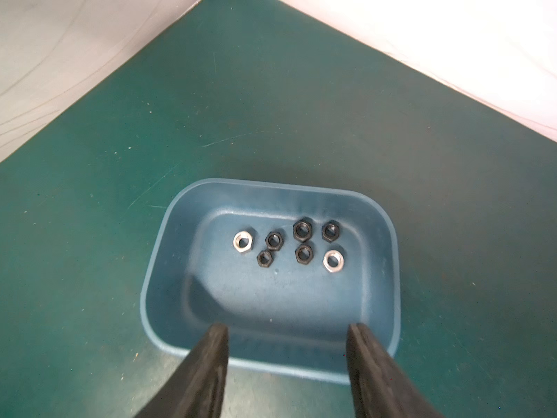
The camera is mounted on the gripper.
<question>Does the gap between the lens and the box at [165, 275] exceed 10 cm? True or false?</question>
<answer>True.</answer>
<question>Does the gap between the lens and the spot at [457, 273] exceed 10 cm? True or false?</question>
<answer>True.</answer>
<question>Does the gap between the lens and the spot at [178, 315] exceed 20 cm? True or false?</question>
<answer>True.</answer>
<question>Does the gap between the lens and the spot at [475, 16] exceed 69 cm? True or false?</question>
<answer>False.</answer>
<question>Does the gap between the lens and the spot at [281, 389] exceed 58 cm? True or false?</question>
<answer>False.</answer>
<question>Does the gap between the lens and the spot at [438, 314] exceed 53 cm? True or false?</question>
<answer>False.</answer>
